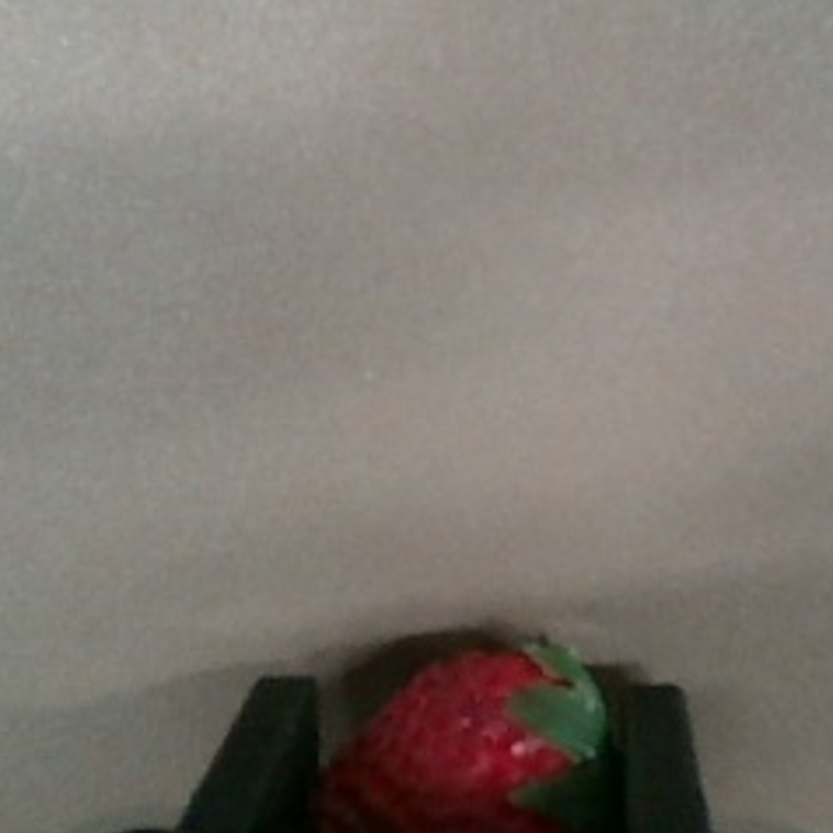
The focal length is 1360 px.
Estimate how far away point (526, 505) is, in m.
0.15
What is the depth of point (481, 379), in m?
0.15
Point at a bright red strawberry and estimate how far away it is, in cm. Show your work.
Position in the image: (442, 817)
Endpoints: (316, 796), (617, 796)
Span in pixels = 617 - 316 = 301 px
True span ≈ 3.2 cm
Distance = focal length · true span / span in pixels = 1360 · 3.2 / 301 = 14.5 cm
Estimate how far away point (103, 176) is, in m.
0.14
